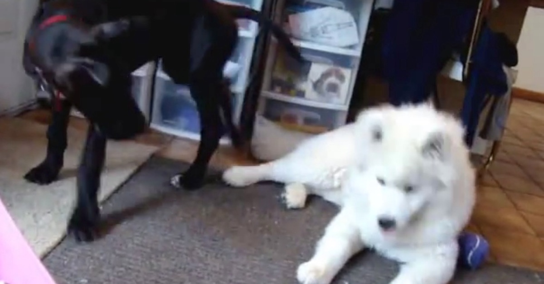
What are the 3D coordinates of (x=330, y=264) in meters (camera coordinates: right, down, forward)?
(0.14, 0.29, 1.60)

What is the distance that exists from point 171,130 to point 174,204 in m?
0.69

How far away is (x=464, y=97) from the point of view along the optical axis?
2.48 meters

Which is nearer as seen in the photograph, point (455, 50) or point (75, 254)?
point (75, 254)

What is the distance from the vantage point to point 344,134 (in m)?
2.04

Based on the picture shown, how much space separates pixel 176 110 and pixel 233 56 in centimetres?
31

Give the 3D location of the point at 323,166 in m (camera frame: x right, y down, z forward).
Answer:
(0.15, 0.07, 2.03)

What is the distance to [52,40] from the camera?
148cm

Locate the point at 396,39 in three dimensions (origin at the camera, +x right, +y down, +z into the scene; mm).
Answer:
(429, -353, 2316)

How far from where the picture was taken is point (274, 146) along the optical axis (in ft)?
7.62

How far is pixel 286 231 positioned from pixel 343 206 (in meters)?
0.18

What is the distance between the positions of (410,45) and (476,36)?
0.23 m

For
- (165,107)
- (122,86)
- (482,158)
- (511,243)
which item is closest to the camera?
(122,86)

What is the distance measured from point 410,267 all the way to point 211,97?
2.48 ft

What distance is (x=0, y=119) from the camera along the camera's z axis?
7.72 ft

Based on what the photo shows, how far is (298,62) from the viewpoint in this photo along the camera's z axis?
245 cm

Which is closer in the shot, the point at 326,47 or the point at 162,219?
the point at 162,219

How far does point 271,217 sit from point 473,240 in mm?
561

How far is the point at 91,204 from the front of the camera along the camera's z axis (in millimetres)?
1645

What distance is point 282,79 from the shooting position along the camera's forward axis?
101 inches

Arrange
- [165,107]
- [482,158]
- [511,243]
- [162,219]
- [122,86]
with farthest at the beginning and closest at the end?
[482,158]
[165,107]
[511,243]
[162,219]
[122,86]

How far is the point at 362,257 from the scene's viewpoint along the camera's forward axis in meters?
1.79

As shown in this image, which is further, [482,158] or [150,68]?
[482,158]
